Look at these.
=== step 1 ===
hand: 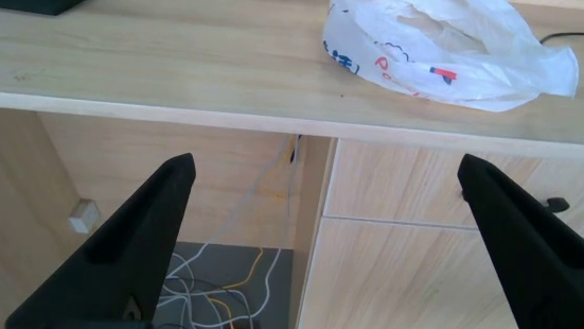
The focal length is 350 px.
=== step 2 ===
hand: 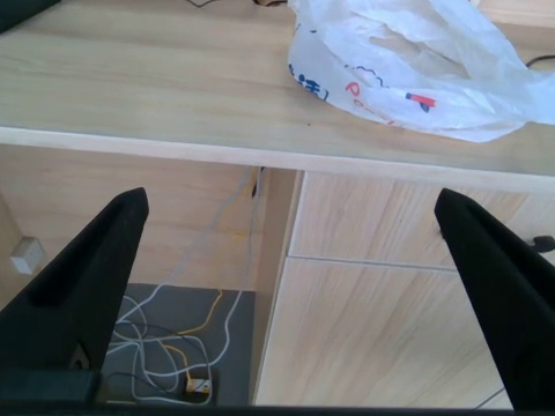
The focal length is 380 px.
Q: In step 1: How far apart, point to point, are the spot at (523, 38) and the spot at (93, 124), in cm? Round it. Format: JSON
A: {"answer_cm": 97}
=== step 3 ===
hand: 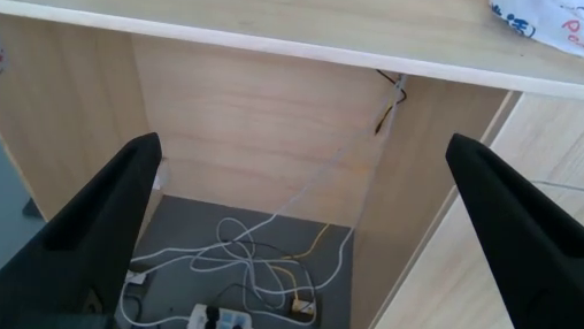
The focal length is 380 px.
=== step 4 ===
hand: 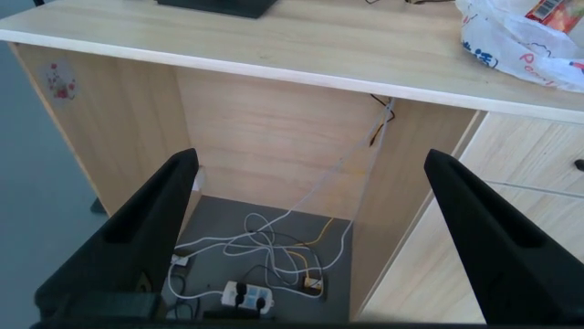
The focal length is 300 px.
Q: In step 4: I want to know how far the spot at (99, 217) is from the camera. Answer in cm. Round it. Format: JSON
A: {"answer_cm": 133}
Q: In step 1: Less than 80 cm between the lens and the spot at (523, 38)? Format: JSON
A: {"answer": true}
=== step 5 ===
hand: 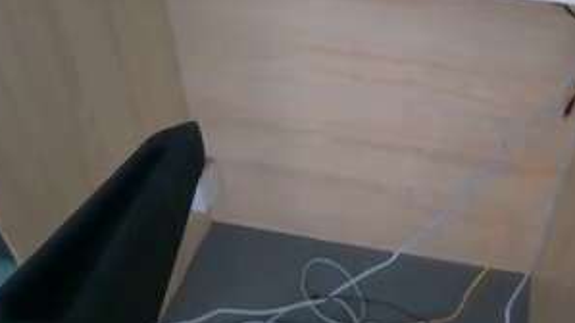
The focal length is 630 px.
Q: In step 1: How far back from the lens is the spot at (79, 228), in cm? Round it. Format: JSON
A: {"answer_cm": 113}
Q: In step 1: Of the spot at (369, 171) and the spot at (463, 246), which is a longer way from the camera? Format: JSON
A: {"answer": "spot at (463, 246)"}
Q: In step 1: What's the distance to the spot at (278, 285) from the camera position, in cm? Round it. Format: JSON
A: {"answer_cm": 116}
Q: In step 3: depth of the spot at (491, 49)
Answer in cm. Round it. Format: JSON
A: {"answer_cm": 46}
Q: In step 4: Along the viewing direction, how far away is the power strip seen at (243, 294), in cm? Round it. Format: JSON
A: {"answer_cm": 108}
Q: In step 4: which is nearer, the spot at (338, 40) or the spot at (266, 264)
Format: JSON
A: {"answer": "spot at (338, 40)"}
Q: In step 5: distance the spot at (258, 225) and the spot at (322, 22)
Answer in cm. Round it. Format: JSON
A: {"answer_cm": 56}
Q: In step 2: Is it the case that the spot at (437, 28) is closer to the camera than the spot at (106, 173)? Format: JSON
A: {"answer": true}
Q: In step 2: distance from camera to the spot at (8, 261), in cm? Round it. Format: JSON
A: {"answer_cm": 104}
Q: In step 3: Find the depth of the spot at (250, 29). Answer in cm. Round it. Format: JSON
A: {"answer_cm": 44}
